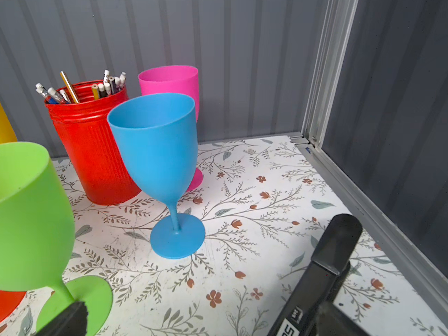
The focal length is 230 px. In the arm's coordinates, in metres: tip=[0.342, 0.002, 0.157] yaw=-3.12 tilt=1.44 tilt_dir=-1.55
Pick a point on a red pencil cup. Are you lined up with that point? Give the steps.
Red pencil cup: at (79, 119)
Going straight down, the gripper lands: below the picture
Offset right in the picture ≈ -0.150 m
Offset up in the picture ≈ 0.238 m
Picture right, in the arm's axes = (cos(yaw), sin(yaw)) = (cos(-3.12), sin(-3.12)) = (-1.000, -0.022)
Picture up, in the arm's axes = (-sin(yaw), cos(yaw)) = (0.022, -1.000)
Move = offset right × picture right + offset up × picture up = -0.150 × (-1.000, -0.022) + 0.238 × (0.022, -1.000) = (0.155, -0.235) m
New position = tip + move = (0.342, 0.002) + (0.155, -0.235) = (0.497, -0.233) m
Length of the move = √(0.155² + (-0.235)²) = 0.282 m
Lined up (within 0.02 m)? 0.282 ≥ 0.02, so no
